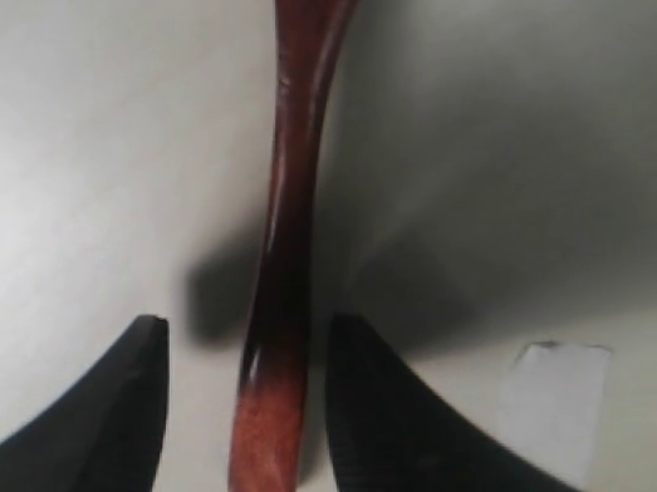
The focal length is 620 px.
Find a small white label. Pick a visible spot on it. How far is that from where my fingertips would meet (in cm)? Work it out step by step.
Where the fingertips would meet: pixel (250, 359), depth ≈ 12.0 cm
Small white label: pixel (552, 393), depth ≈ 12.9 cm
Forward = object depth - fingertip depth = 12.9 - 12.0 = 0.9 cm
Right of the fingertips ≈ 6.2 cm
Down from the fingertips ≈ 0.9 cm
Straight-line distance = √(forward² + right² + down²) = √(0.9² + 6.2² + 0.9²) = 6.3 cm
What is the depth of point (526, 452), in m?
0.135
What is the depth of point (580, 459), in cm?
13.4
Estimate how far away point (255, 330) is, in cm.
11.6
